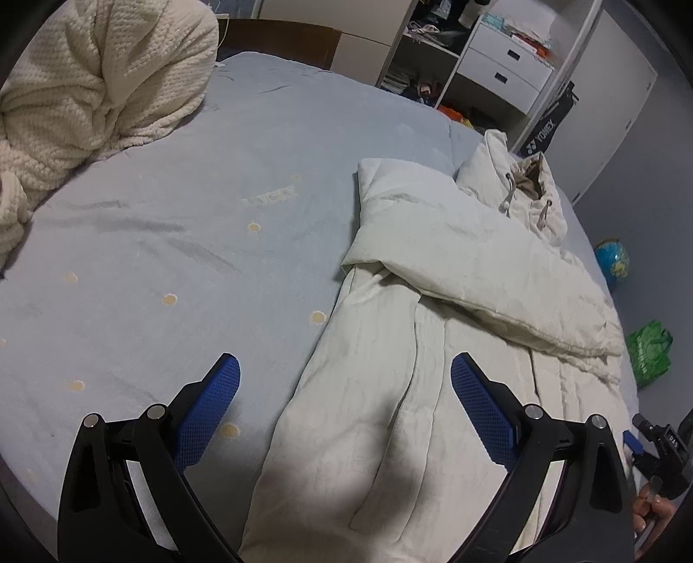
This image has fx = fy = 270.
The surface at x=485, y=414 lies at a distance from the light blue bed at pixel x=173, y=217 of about 30.8 cm.
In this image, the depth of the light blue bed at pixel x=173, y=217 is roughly 23.6 cm.
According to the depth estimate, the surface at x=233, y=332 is 18.7 cm from the camera.
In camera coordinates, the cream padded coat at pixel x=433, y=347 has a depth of 19.7 cm.
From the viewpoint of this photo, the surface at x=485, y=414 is 7.8 cm away.
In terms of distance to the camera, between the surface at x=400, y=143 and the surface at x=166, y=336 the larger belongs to the surface at x=400, y=143.
